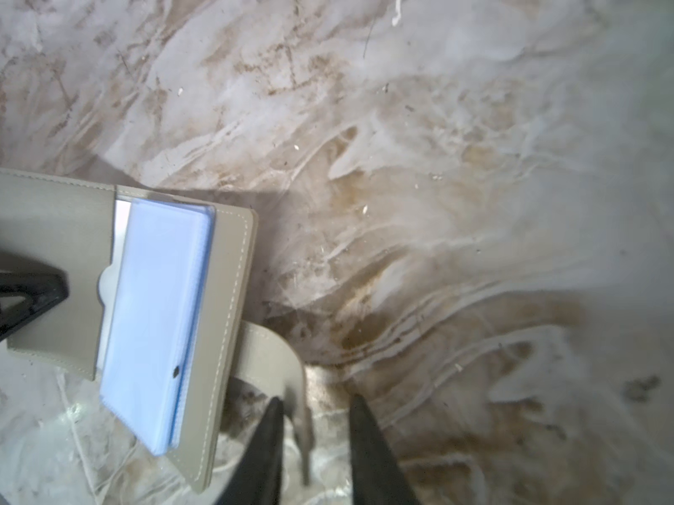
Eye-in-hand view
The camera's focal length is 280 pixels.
Q1. how far up or down should you move the gripper, in its own frame, to line up on the strap at x=282, y=354? Roughly is fine.
A1. up by 8mm

Q2. Left or right: where is the strap at x=282, y=354 relative to the jaws?
A2. left

Q3. The strap at x=282, y=354: how far in front of the fingers, along the direction the hand points? Roughly is fine.
A3. roughly 16mm

